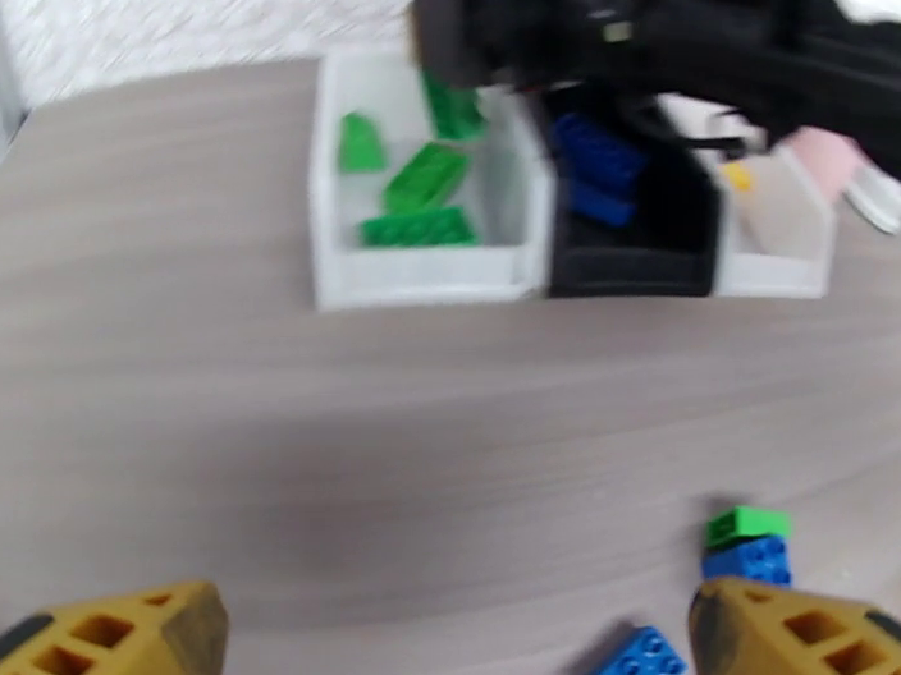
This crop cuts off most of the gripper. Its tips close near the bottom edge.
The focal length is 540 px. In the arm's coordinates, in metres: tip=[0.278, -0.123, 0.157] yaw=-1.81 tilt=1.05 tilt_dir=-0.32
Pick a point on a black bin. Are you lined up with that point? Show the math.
Black bin: at (627, 266)
Going straight down, the gripper lands at: (401, 646)
Error right in the picture ≈ 0.118 m
Error up in the picture ≈ 0.197 m
Picture right, in the arm's axes = (cos(yaw), sin(yaw)) = (cos(-1.81), sin(-1.81)) = (-0.237, -0.972)
Picture up, in the arm's axes = (-sin(yaw), cos(yaw)) = (0.972, -0.237)
Move = error right × picture right + error up × picture up = 0.118 × (-0.237, -0.972) + 0.197 × (0.972, -0.237) = (0.164, -0.161) m
Goal = tip + move = (0.278, -0.123) + (0.164, -0.161) = (0.442, -0.284) m
Distance to move = √(0.164² + (-0.161)²) = 0.230 m
Lined up (within 0.02 m)? 0.230 ≥ 0.02, so no
